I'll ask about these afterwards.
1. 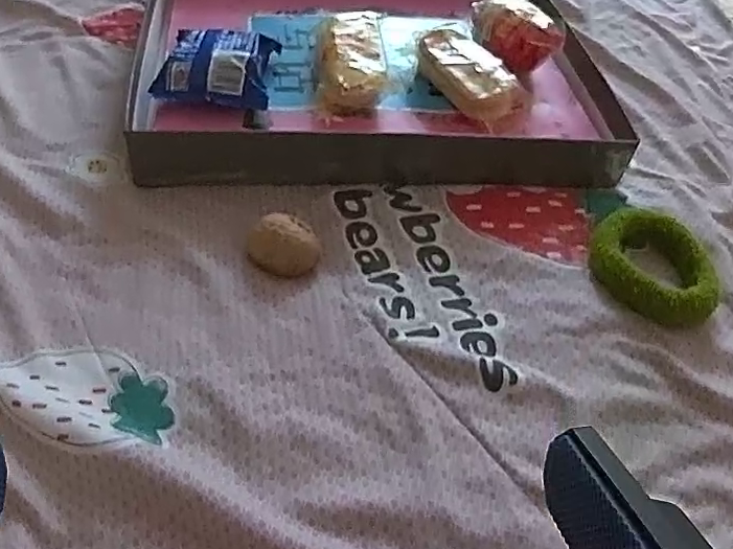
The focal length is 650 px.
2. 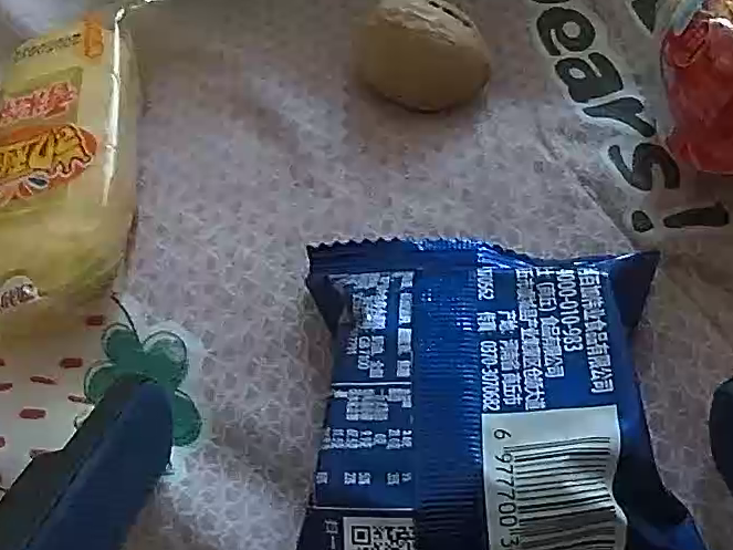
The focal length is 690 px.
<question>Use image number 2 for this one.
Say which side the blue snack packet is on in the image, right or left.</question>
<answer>Right.</answer>
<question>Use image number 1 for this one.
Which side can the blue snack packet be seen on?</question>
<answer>Left.</answer>
